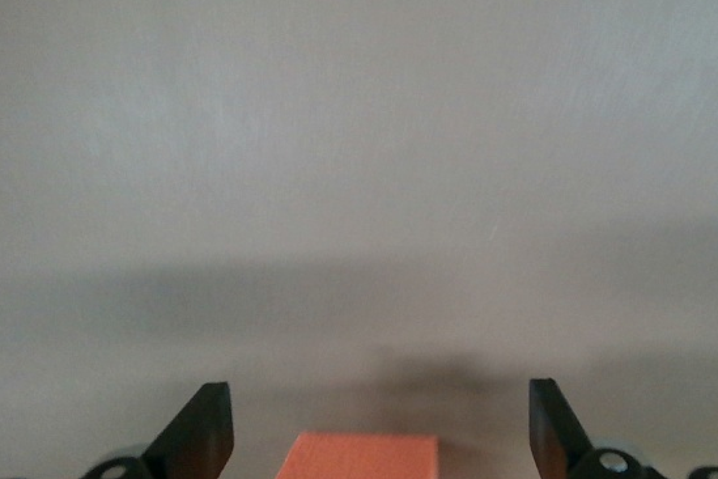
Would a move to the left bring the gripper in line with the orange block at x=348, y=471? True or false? true
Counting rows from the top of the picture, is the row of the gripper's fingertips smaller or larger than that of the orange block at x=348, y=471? smaller
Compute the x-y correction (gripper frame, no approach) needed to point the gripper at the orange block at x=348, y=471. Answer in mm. left: 15, down: 47
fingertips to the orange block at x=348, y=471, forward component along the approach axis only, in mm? 25
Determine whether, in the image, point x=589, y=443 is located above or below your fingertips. below
